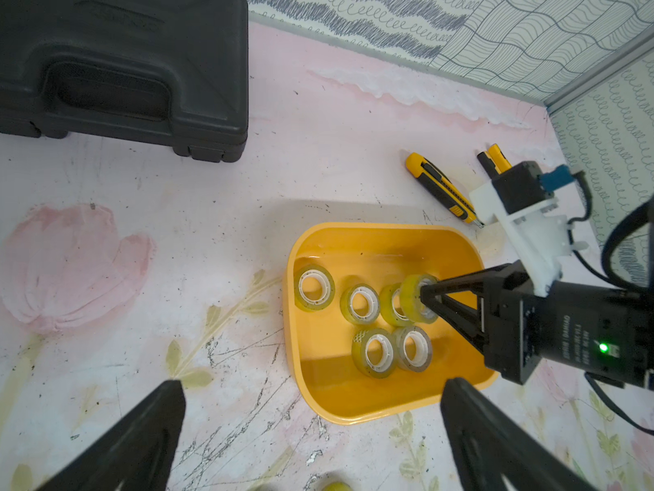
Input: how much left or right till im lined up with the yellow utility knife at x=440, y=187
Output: 18.7 centimeters to the right
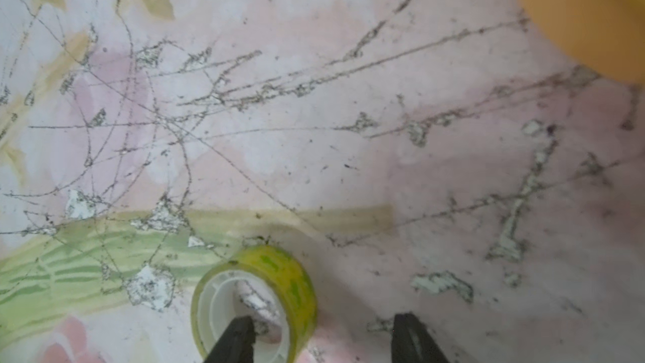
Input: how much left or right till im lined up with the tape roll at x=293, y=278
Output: 0.9 centimeters to the left
